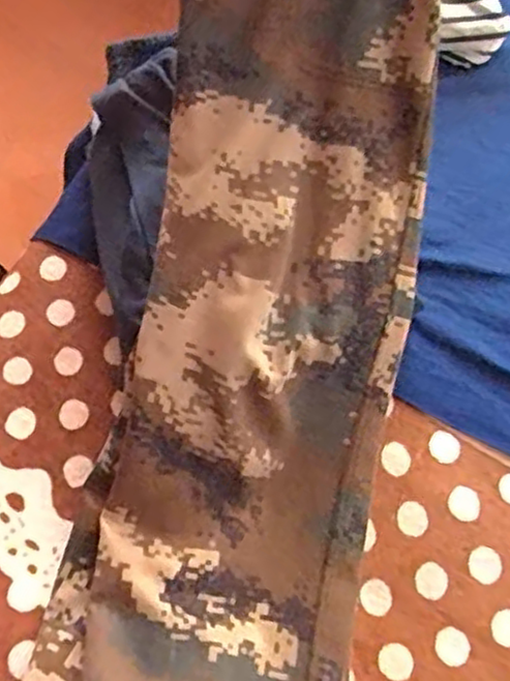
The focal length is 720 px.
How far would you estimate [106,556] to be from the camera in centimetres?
56.8

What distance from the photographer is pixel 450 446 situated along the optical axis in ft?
2.141

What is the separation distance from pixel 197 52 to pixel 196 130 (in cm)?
6.0

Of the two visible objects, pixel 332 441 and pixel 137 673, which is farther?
pixel 332 441

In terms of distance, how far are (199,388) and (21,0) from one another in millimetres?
1313

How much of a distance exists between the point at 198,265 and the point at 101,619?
27.2 centimetres

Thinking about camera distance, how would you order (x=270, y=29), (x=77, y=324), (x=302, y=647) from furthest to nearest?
(x=77, y=324)
(x=302, y=647)
(x=270, y=29)

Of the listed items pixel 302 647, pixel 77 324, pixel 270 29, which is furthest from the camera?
pixel 77 324

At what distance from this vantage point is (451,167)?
2.394 ft

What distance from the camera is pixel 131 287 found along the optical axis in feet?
1.984

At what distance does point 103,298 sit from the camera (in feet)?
2.194

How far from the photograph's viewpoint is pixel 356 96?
0.551 metres

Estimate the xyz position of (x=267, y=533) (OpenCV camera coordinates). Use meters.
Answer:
(0.009, 0.156, 0.610)

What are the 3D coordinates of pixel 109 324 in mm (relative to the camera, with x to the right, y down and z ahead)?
(-137, -17, 665)

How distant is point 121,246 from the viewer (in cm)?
61.7

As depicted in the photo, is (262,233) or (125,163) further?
(125,163)

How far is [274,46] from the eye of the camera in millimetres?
532

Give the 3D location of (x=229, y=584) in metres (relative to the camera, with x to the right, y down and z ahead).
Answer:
(-0.022, 0.193, 0.600)

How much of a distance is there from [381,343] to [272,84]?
223 millimetres

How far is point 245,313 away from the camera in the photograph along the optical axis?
542 mm

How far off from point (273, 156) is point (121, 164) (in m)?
0.152

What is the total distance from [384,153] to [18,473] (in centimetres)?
41.0

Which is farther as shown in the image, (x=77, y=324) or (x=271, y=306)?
(x=77, y=324)
